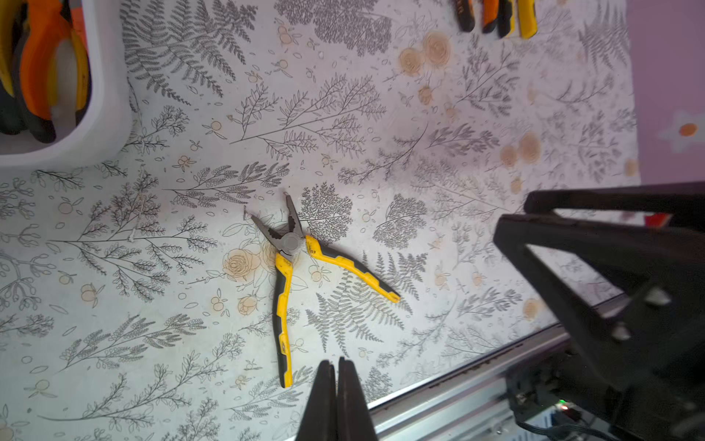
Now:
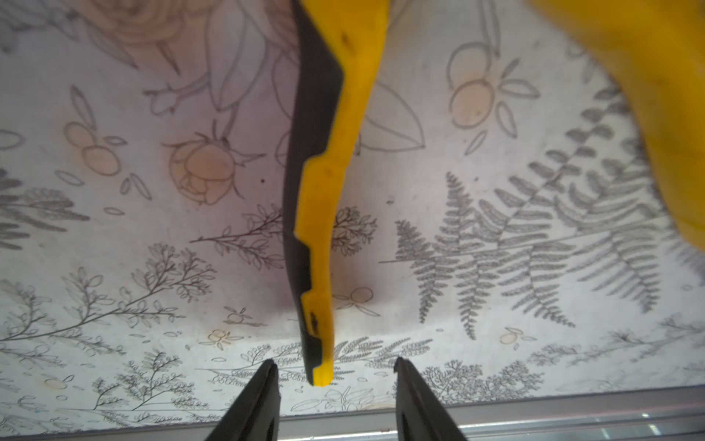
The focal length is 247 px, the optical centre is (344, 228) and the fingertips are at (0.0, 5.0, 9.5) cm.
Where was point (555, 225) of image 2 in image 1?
[352, 302]
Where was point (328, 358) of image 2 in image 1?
[290, 376]
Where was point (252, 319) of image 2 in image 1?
[256, 365]
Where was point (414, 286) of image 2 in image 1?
[317, 334]
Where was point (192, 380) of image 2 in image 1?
[221, 418]
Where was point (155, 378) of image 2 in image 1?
[199, 425]
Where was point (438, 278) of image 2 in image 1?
[324, 328]
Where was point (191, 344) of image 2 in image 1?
[226, 389]
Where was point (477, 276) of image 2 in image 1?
[337, 325]
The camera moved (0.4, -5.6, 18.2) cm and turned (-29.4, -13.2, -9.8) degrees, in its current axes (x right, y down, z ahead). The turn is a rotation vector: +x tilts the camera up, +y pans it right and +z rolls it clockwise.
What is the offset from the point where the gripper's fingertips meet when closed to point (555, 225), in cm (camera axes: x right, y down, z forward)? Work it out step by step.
In image 1: (352, 302)
Lens distortion: small
Without the rotation = (352, 302) rotated by (29.4, 13.2, 9.8) degrees = (409, 178)
Shift in x = 409 - 555 = -146 px
Pixels from centre = 409 - 344 = 65 px
Depth = (focal length × move right - pixels from centre × move ahead) / shift = (247 × 0.4 - 65 × 18.2) / (-146) = (98.8 - 1183) / (-146) = -1084.2 / (-146) = 7.4 cm
Right of the camera = (x - centre x) × depth / focal length = (555 - 344) × 7.4 / 247 = 6.3 cm
Down from the camera = (y - centre y) × depth / focal length = (225 - 228) × 7.4 / 247 = -0.1 cm
From the fingertips = (right, down, depth) - fingertips = (6.3, -0.1, 7.4) - (0.0, 5.0, 9.5) = (6.3, -5.1, -2.1) cm
Between the fingers? no
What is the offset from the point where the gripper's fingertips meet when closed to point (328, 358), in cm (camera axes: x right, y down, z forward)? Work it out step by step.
In image 1: (290, 376)
Lens distortion: small, but non-square pixels can throw off triangulation
Estimated depth ≈ 8.9 cm
Right of the camera ≈ -0.6 cm
Down from the camera ≈ 4.4 cm
From the fingertips = (right, down, depth) - fingertips = (-0.6, 4.4, 8.9) - (0.0, 5.0, 9.5) = (-0.6, -0.6, -0.6) cm
Between the fingers? yes
